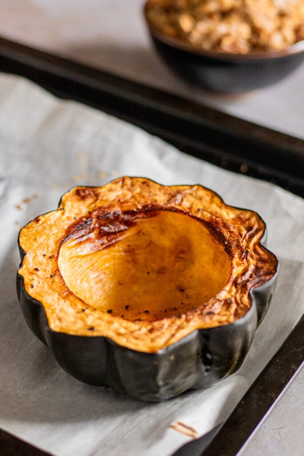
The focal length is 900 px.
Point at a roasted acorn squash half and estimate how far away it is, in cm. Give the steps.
Pixel: (146, 284)
Edges: (18, 275), (270, 295)
Span in pixels = √((270 - 18)² + (295 - 275)²) = 253 px
Actual span ≈ 12.0 cm
Distance from the camera = focal length · actual span / span in pixels = 900 · 12.0 / 253 = 42.7 cm
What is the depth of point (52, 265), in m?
0.41
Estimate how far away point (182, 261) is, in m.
0.45
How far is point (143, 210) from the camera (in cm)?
44.5
